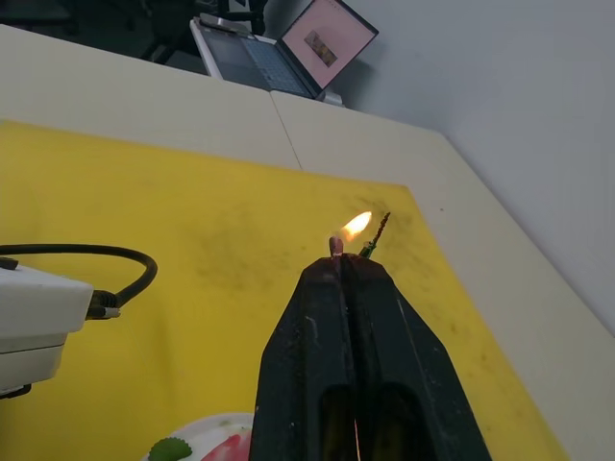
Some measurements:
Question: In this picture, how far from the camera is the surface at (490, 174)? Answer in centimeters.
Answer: Roughly 71.8 cm from the viewpoint.

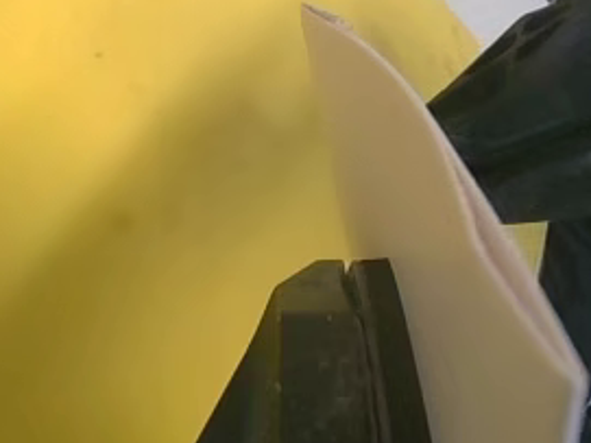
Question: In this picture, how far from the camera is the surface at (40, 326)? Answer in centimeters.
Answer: Roughly 16.3 cm from the viewpoint.

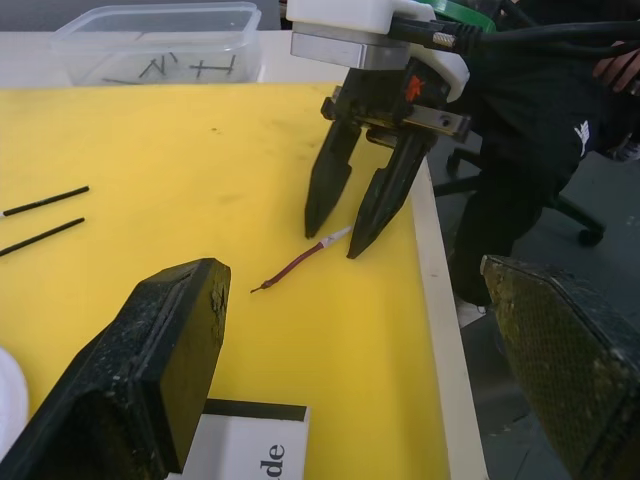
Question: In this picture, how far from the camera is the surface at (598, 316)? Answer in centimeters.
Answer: Roughly 6.7 cm from the viewpoint.

